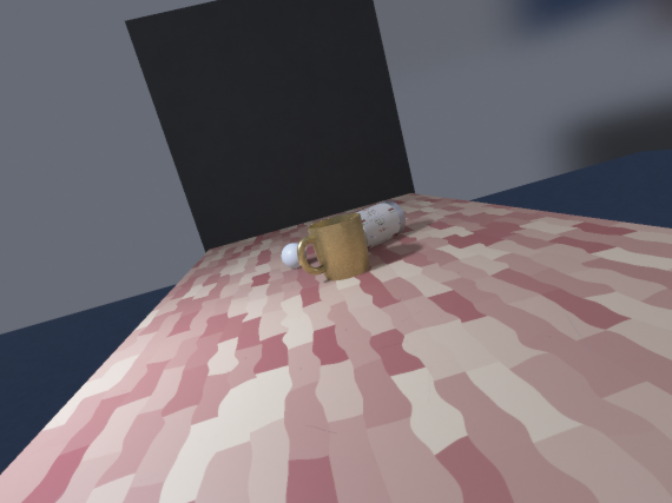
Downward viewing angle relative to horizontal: 11°
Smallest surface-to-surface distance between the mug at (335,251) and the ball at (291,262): 84 mm
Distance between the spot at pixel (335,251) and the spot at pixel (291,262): 151 mm
